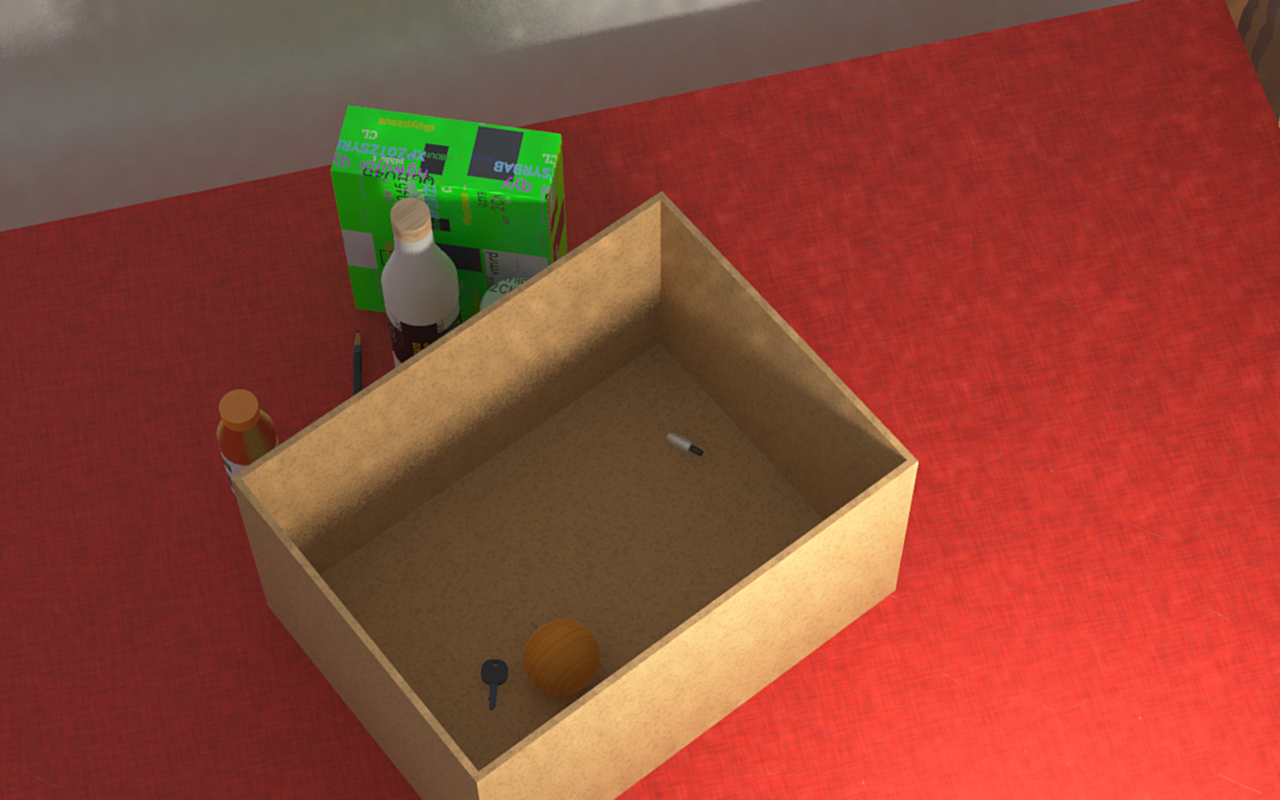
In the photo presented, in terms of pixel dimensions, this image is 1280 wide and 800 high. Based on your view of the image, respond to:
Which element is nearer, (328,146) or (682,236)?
(682,236)

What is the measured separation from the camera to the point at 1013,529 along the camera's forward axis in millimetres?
2211

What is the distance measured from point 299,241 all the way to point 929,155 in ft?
1.81

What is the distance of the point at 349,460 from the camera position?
2080mm

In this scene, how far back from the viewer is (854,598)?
6.993 ft

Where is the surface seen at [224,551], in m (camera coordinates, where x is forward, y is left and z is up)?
(2.205, 0.334, -0.122)

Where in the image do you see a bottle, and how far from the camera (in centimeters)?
[418, 283], 213.5 centimeters

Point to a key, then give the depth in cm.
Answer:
(494,677), 214.4 cm

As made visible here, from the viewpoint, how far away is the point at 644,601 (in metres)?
2.18

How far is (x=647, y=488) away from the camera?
222.8cm

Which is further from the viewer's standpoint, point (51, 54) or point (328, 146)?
point (328, 146)

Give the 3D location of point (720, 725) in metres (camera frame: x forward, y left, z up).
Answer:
(2.130, -0.063, -0.253)

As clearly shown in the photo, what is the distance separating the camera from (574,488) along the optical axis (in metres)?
2.23

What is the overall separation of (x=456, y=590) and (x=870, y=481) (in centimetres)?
35.0

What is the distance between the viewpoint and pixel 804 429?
213.1 cm

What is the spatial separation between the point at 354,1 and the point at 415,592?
55.2 centimetres

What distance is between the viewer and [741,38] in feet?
8.49

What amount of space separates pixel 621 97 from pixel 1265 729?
0.89 m

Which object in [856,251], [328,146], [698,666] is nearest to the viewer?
[698,666]
